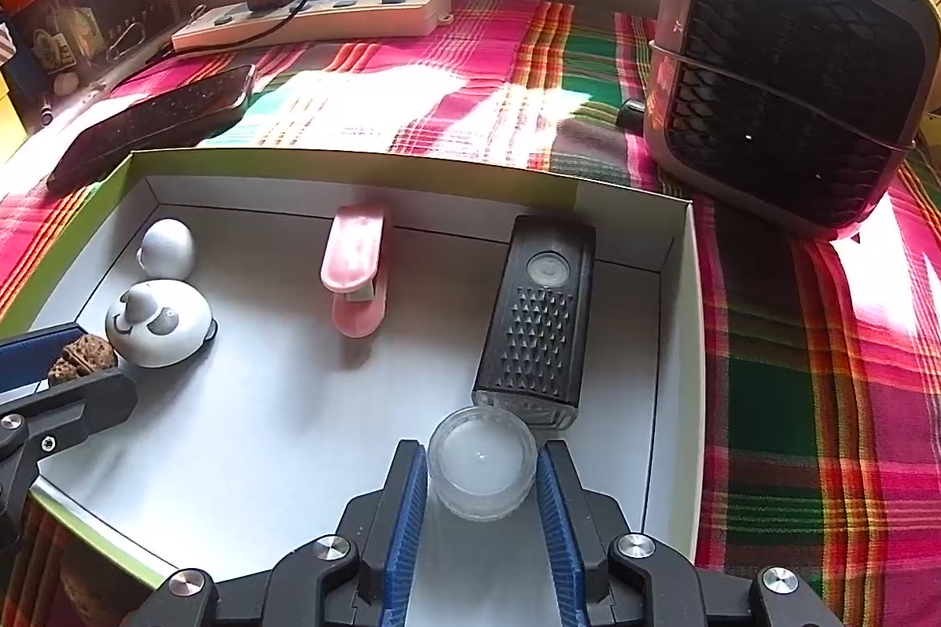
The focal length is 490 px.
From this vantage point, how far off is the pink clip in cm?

13.9 cm

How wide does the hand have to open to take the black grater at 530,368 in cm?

2.7 cm

